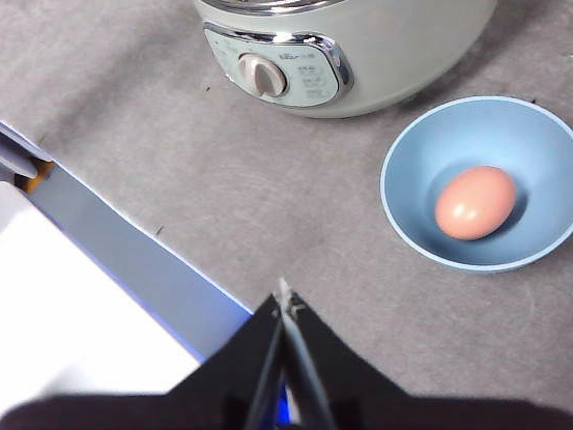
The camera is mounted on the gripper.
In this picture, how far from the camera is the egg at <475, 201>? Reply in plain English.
The egg at <475, 201> appears at a camera distance of 30.6 centimetres.
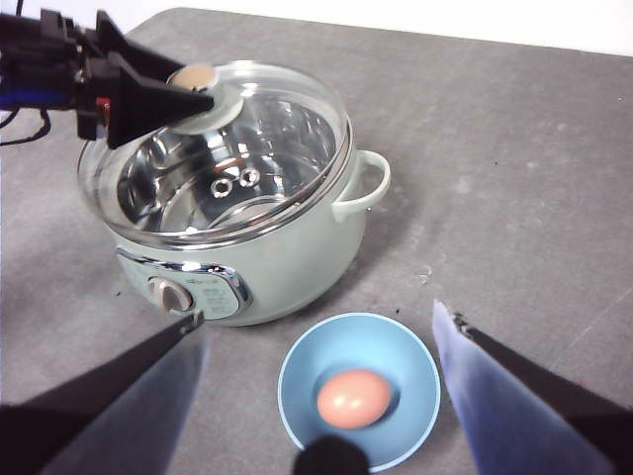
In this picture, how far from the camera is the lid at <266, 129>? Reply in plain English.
The lid at <266, 129> appears at a camera distance of 46.8 centimetres.
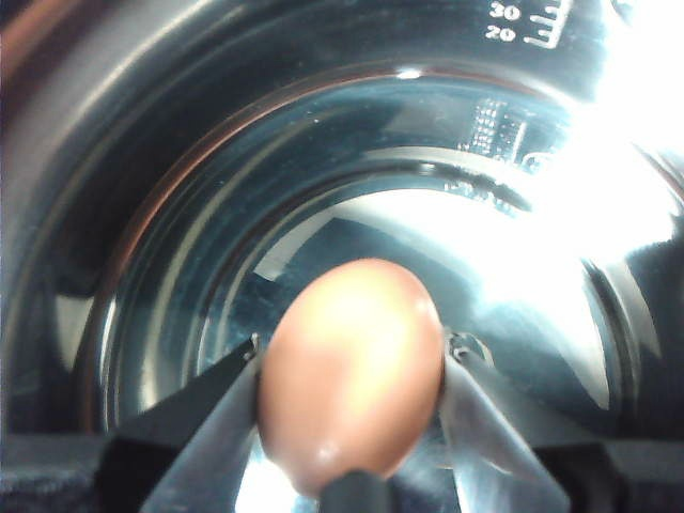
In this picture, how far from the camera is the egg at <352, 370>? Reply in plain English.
The egg at <352, 370> appears at a camera distance of 10.3 centimetres.
